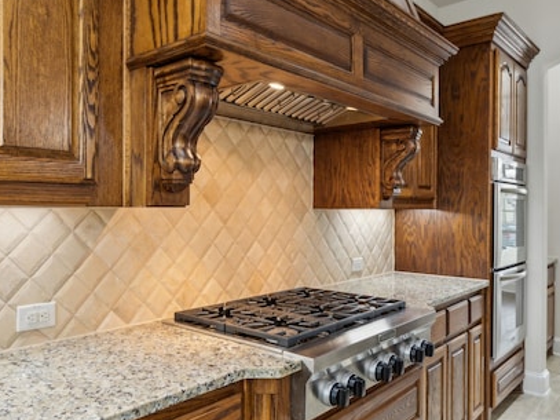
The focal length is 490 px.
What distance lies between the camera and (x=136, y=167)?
1.52 metres

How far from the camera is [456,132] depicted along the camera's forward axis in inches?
132

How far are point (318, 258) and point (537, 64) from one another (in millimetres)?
2406

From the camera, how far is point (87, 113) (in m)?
1.40

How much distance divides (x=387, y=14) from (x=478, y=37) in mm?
1417

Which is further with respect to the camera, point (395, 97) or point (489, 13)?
point (489, 13)

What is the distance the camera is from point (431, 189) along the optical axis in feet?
10.5

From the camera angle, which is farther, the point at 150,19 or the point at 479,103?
the point at 479,103

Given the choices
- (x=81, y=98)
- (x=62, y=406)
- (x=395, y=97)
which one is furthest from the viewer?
(x=395, y=97)

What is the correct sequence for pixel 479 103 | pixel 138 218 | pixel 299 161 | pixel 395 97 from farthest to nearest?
1. pixel 479 103
2. pixel 299 161
3. pixel 395 97
4. pixel 138 218

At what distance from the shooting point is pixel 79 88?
1.38 metres

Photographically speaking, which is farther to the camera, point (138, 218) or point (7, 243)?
point (138, 218)

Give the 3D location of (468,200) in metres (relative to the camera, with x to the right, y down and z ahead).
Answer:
(1.23, -0.06, 3.28)

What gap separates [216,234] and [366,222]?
4.49 ft

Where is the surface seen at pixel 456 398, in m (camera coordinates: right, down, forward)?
(0.98, 1.05, 2.78)

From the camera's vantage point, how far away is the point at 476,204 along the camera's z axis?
3250 millimetres

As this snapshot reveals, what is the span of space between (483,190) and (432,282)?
69 cm

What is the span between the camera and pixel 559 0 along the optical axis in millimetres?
3664

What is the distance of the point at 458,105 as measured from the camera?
11.0ft

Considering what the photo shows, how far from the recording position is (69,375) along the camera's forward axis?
131 centimetres

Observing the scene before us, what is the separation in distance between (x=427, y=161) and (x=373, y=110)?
1027mm

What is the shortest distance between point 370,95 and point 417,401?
134 cm

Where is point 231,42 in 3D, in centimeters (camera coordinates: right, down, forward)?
(-15, -50, 144)
